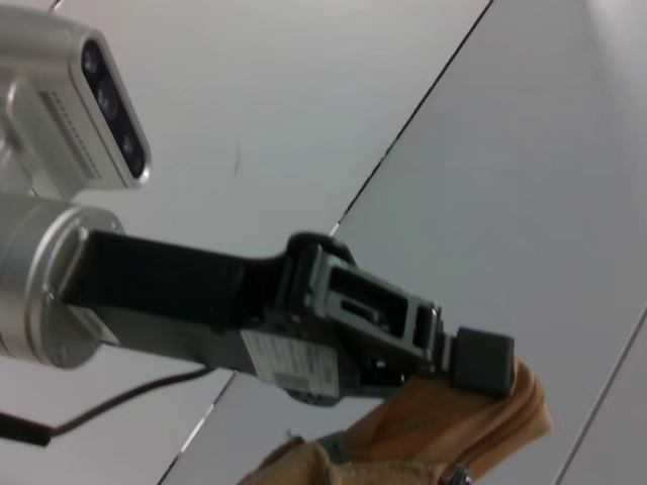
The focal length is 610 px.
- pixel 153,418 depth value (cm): 73.0
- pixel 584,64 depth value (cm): 72.7
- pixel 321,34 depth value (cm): 75.1
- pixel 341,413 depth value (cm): 65.8
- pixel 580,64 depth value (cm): 73.2
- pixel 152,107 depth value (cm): 65.3
